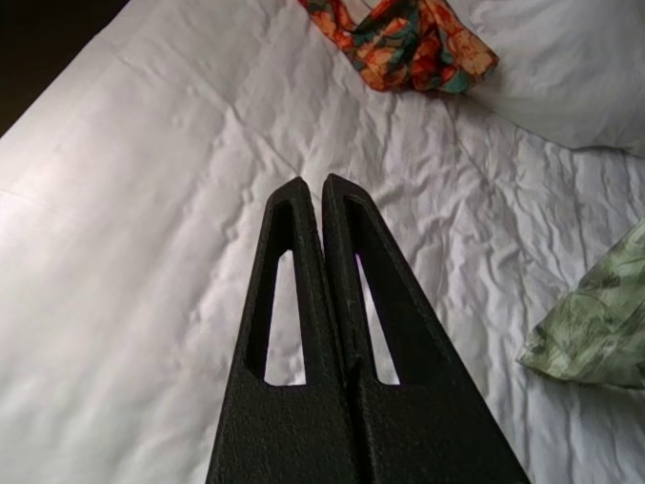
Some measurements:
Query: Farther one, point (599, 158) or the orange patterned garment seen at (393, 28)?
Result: point (599, 158)
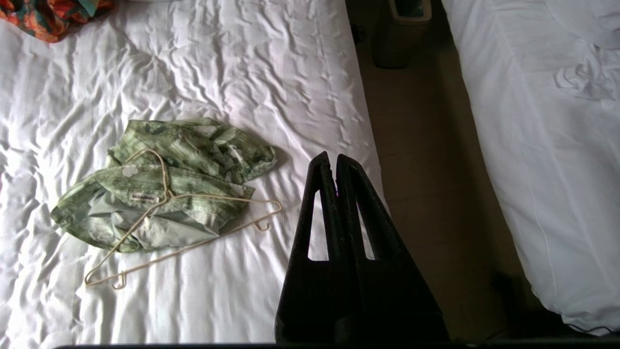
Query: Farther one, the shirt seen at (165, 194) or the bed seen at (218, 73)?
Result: the bed
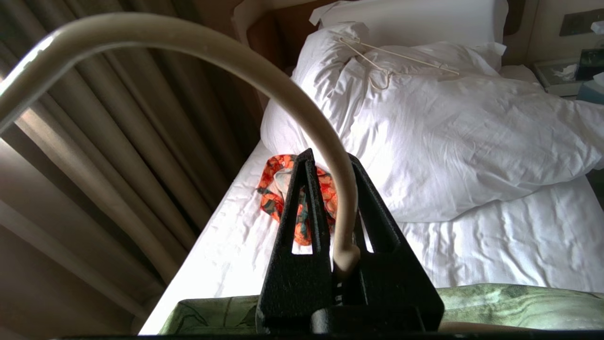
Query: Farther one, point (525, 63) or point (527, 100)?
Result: point (525, 63)
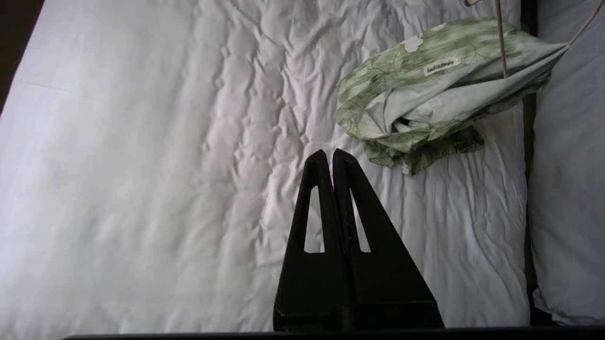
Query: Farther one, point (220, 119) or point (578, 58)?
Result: point (578, 58)
